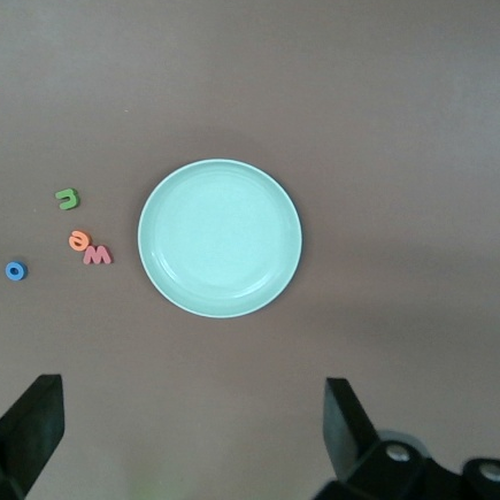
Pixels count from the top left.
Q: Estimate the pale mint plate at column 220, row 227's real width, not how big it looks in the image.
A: 200 mm
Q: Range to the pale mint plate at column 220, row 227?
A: 559 mm
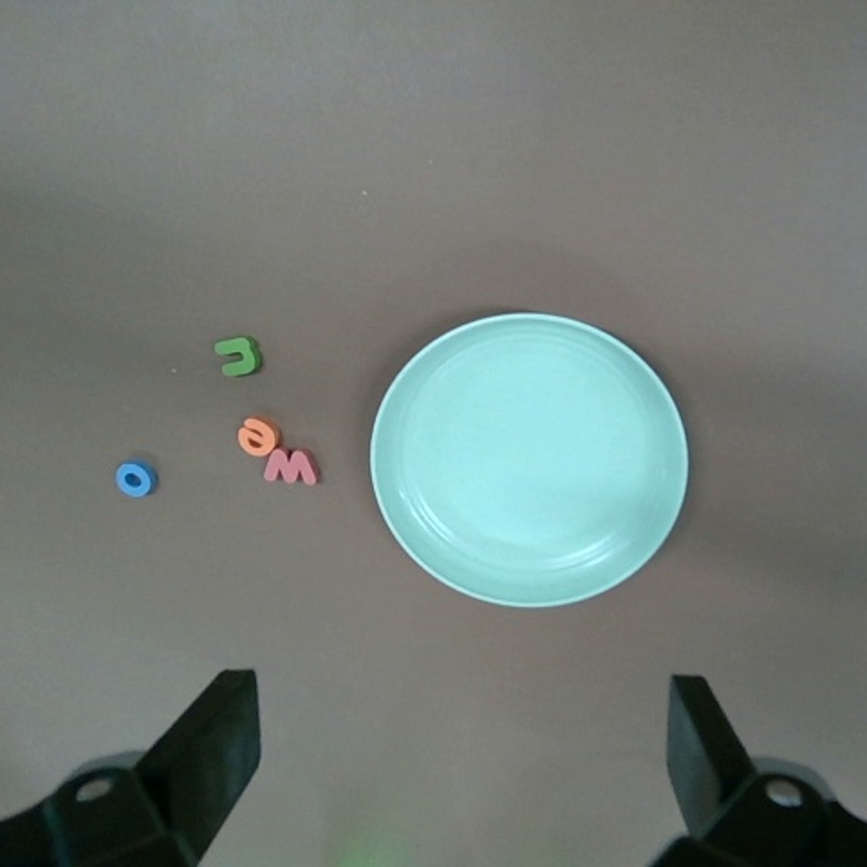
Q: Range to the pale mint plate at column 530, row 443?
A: 456 mm
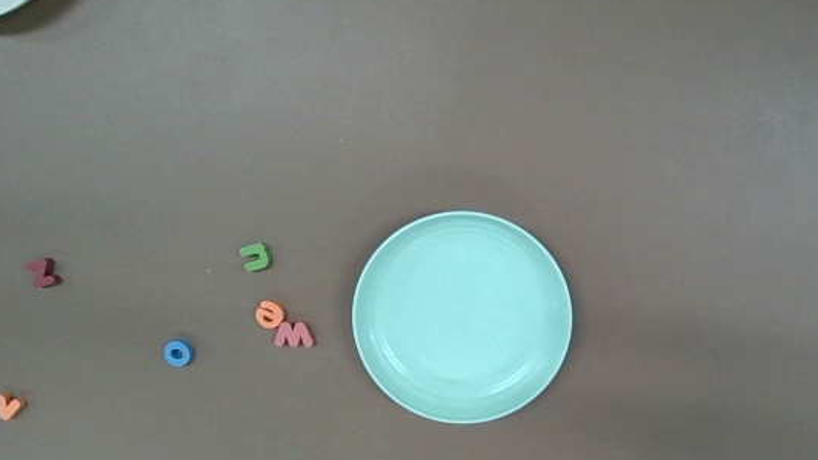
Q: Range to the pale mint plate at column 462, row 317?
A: 561 mm
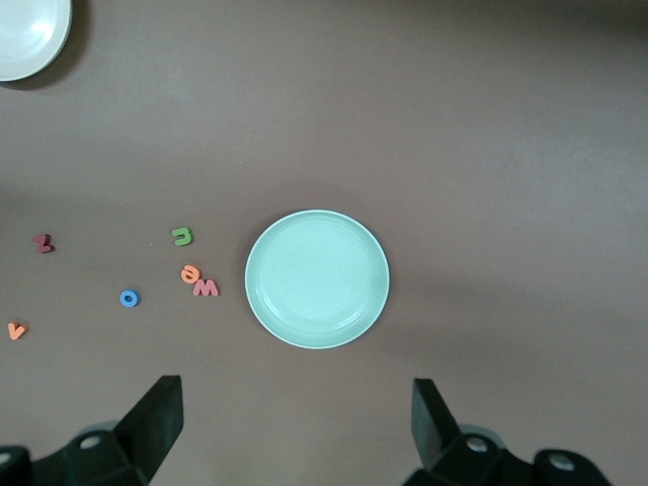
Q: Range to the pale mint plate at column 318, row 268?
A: 559 mm
